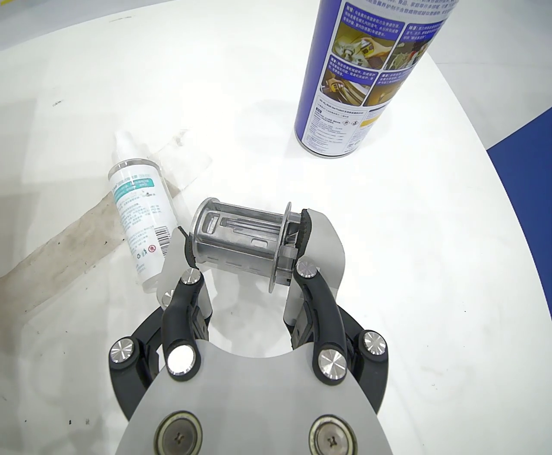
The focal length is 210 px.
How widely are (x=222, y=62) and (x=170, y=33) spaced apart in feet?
0.268

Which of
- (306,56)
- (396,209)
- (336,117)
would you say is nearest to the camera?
(336,117)

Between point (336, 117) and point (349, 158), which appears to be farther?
point (349, 158)

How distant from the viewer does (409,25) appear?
0.081 meters

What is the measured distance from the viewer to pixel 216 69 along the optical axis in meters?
0.220

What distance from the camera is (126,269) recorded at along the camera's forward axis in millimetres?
171

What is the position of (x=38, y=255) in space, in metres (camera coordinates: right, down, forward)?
(-0.189, 0.026, 0.176)

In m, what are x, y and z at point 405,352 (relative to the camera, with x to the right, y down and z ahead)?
(0.111, 0.096, 0.147)

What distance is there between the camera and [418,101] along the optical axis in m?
0.203

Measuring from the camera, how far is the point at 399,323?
152 millimetres

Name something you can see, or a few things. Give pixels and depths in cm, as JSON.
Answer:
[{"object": "metal cylinder", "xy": [235, 241], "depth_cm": 11.2}, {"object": "spray can", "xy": [362, 73], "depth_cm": 10.8}, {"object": "small bottle", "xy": [138, 215], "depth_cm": 14.3}, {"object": "table", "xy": [431, 215], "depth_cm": 17.2}]

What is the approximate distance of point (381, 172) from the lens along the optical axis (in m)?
0.184

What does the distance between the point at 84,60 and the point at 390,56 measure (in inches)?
12.60

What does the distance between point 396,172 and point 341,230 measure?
0.261ft

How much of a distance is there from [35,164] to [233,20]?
0.891 feet

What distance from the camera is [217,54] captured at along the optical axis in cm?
22.5

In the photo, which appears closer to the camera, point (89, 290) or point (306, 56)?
point (89, 290)

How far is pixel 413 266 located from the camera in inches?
6.38
